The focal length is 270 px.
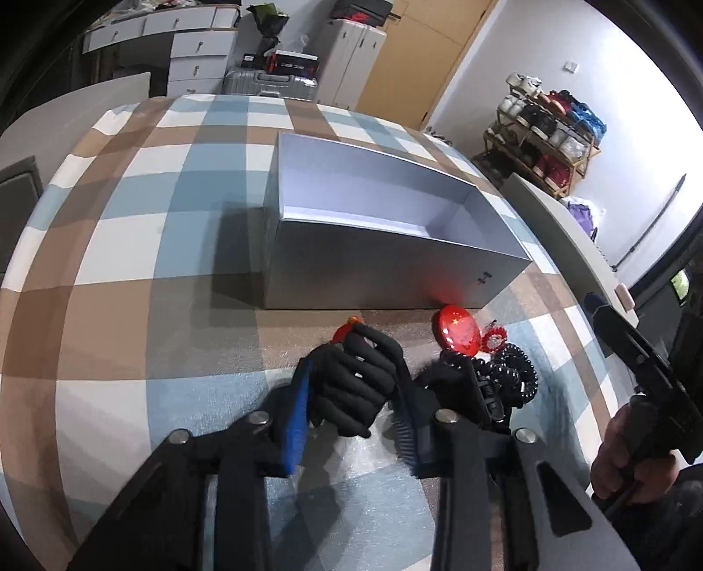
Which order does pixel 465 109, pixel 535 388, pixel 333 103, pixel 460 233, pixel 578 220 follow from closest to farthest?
pixel 535 388 → pixel 460 233 → pixel 578 220 → pixel 333 103 → pixel 465 109

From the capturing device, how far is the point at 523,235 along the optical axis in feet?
1.244

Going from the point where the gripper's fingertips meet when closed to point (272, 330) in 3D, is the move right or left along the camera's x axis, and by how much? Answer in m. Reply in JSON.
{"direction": "left", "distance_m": 0.043}

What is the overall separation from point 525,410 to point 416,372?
108 millimetres

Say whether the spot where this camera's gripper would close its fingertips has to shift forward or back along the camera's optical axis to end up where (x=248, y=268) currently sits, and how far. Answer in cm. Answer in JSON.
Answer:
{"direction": "forward", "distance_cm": 2.9}

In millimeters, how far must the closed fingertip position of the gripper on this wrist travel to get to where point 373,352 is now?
35

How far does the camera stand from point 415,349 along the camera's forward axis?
0.168m

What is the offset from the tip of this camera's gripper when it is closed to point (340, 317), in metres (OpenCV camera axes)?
(-0.007, -0.024, 0.032)

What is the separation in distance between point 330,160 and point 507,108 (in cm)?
169.5

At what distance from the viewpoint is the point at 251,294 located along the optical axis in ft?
0.491

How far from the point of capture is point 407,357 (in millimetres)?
162

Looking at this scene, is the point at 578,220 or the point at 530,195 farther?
the point at 578,220

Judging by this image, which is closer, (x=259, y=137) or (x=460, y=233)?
(x=460, y=233)

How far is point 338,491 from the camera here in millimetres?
105

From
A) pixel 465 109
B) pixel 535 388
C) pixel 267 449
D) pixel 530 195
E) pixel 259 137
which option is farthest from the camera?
pixel 465 109

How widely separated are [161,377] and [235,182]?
6.69 inches

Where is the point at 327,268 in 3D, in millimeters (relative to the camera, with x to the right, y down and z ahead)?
(-11, -15, 129)

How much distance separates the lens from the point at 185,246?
0.151 m

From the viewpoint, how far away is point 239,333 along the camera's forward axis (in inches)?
5.28

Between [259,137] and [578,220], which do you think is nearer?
[259,137]

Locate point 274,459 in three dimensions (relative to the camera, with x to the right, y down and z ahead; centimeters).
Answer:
(-2.2, 4.6, 6.6)

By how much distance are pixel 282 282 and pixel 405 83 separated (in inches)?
95.61

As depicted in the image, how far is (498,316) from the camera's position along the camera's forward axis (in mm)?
221

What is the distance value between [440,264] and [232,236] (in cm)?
13.6

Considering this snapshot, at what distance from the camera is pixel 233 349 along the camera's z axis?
0.419 feet

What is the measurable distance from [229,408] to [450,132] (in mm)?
2534

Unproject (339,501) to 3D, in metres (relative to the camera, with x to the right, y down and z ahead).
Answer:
(-0.006, 0.094, 0.102)
